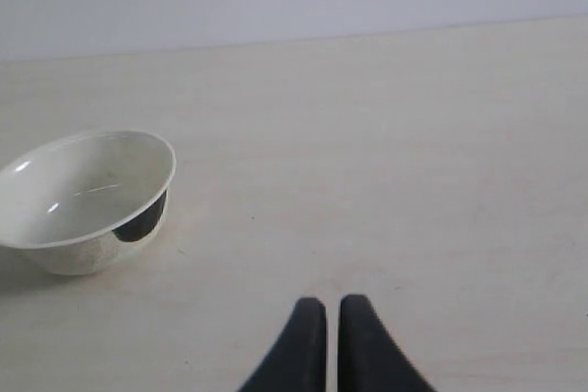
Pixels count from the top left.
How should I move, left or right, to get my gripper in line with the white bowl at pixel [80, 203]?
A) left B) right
A
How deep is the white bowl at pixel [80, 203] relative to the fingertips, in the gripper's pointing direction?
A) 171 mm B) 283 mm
B
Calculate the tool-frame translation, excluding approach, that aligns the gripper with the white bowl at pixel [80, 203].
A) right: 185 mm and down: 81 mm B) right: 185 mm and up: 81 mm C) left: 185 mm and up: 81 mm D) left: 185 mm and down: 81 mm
D
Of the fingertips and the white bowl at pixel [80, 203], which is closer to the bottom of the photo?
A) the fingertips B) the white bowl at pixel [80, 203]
A
